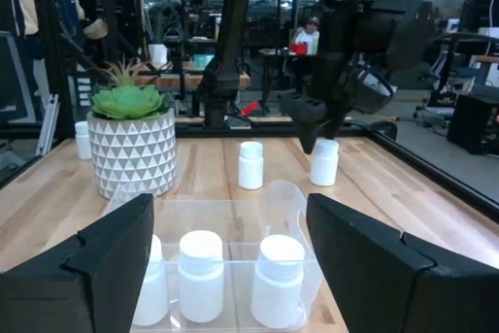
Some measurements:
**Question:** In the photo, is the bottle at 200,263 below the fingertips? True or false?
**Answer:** True

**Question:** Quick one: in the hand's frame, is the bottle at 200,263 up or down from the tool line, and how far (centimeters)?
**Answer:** 11.0 cm down

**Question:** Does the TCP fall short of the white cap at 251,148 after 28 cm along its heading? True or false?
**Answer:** True

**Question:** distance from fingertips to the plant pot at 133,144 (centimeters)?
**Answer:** 35.1 cm

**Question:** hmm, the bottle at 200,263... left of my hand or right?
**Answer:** Left

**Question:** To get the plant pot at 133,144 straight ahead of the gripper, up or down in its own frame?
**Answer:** Down

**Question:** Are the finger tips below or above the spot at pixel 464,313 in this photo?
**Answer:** Above

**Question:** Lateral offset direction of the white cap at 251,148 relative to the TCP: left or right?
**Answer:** Right

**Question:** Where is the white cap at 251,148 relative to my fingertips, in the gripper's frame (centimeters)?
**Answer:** 5.7 cm right, then 10.5 cm down, then 38.0 cm forward

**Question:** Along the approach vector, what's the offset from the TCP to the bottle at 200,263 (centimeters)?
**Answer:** 11.0 cm

